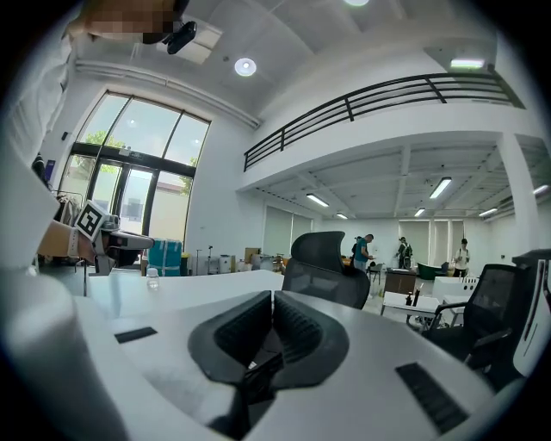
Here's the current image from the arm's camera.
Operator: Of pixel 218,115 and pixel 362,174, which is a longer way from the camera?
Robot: Pixel 218,115
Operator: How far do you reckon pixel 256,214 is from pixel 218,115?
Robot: 3.40m
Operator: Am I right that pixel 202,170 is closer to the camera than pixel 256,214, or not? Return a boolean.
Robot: True
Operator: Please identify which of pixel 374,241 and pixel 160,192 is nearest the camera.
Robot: Pixel 160,192
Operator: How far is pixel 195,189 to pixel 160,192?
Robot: 0.90m
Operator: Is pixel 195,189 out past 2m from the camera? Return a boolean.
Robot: True
